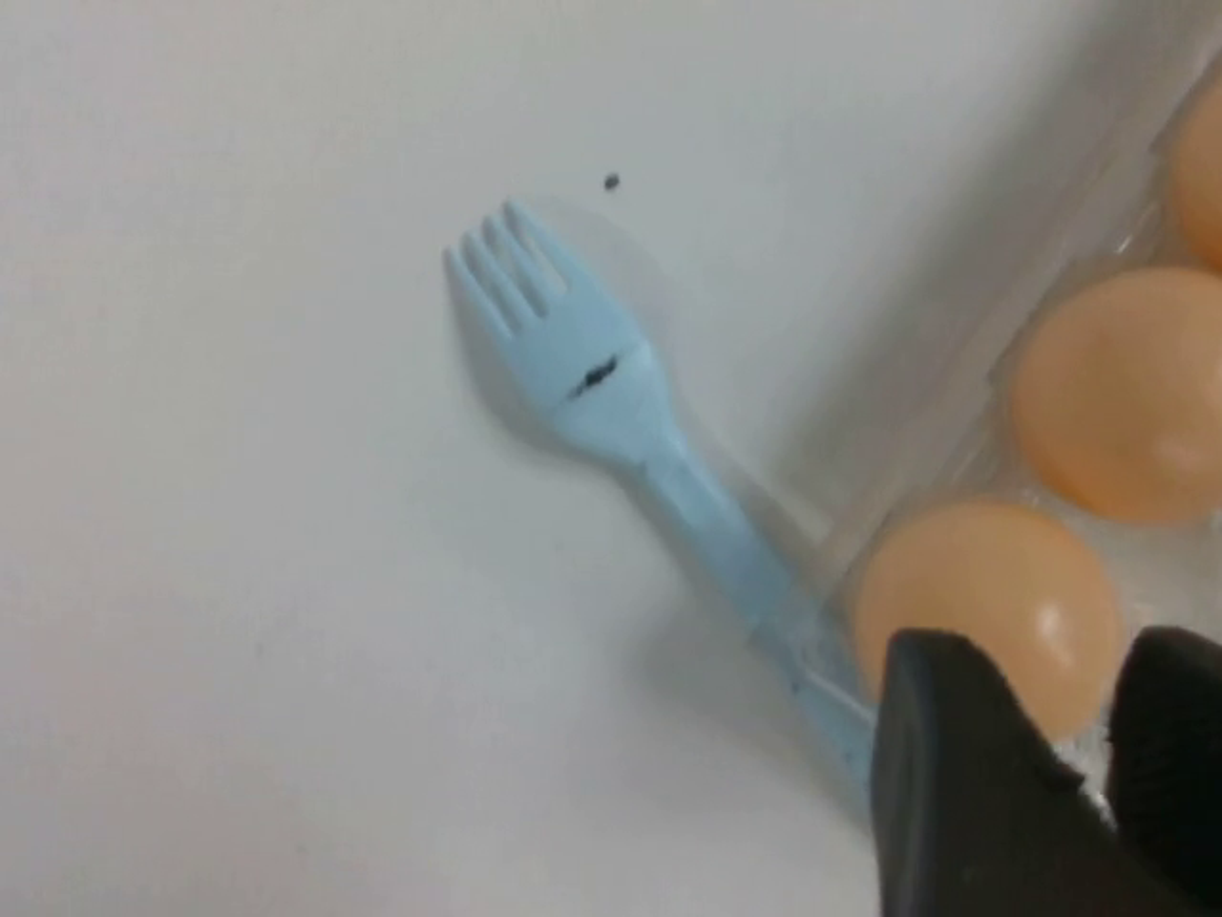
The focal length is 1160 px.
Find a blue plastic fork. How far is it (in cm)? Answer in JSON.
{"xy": [575, 352], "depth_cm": 22.1}
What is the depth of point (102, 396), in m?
0.240
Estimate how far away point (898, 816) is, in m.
0.103
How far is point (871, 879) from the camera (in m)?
0.246
